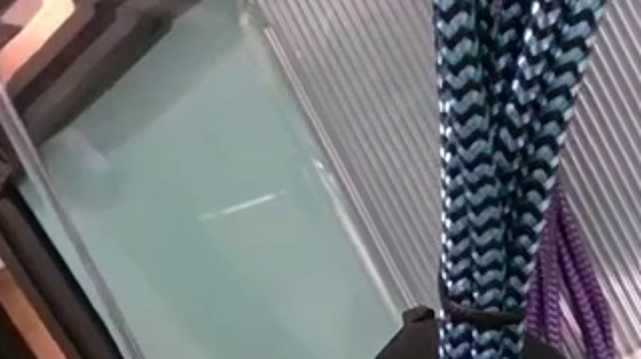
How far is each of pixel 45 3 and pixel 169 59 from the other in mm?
51

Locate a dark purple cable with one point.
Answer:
[573,285]

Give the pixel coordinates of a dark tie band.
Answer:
(477, 319)

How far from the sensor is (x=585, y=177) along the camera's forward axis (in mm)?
194

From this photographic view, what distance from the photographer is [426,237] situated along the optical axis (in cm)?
21.6

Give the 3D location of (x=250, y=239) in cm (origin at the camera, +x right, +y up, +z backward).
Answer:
(-2.5, -2.2, -24.2)

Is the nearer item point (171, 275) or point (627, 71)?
point (627, 71)

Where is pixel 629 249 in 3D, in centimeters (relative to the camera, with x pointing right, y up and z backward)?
(9.6, -2.2, -19.1)

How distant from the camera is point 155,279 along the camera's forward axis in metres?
0.260

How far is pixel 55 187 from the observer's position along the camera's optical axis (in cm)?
27.3

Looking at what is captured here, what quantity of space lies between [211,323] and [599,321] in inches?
5.58

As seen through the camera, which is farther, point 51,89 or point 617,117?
point 51,89

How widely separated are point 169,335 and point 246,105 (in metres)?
0.096

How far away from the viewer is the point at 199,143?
247 mm

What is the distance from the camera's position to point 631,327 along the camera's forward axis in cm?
19.2

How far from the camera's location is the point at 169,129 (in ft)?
0.824

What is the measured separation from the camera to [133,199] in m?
0.260

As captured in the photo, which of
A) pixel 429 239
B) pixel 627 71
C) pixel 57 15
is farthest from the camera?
pixel 57 15
